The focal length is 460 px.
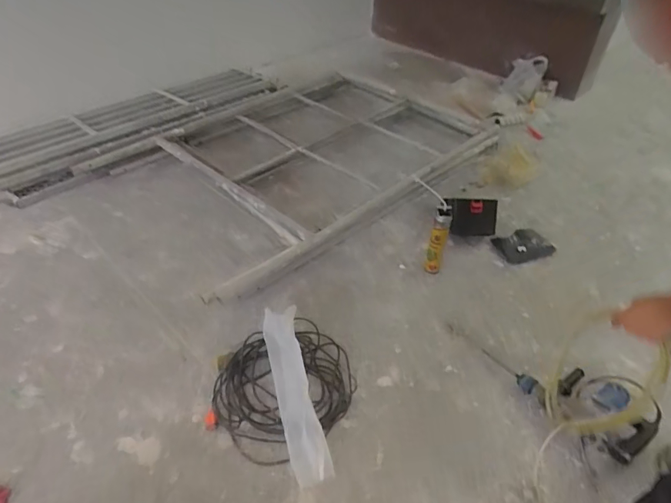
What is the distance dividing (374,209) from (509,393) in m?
0.93

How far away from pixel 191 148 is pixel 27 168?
770 mm

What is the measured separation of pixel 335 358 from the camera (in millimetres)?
1572

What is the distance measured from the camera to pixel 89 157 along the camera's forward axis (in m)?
2.29

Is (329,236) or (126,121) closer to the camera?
(329,236)

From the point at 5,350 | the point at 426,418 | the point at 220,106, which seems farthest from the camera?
the point at 220,106

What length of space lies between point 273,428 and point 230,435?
0.13m

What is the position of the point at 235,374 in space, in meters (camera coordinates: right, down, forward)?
(-0.333, 0.409, 1.525)

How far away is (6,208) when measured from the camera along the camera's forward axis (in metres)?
2.21

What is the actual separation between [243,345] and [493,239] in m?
1.19

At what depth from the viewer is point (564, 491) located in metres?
1.30

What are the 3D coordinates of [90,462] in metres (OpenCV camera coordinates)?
(-0.725, 0.625, 1.362)

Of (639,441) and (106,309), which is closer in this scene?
(639,441)

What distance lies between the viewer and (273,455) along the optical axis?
135.2 centimetres

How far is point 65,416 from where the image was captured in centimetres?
145.4

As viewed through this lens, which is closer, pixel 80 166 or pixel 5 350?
pixel 5 350

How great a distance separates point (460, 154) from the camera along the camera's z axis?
2336 mm

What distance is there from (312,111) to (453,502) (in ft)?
6.97

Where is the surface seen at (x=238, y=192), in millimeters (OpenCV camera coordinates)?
(-427, -260, 2034)

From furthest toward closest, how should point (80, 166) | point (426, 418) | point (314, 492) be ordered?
point (80, 166), point (426, 418), point (314, 492)

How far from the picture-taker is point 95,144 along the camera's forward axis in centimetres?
235.6

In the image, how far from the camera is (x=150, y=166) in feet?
7.74

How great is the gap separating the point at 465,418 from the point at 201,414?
0.83m
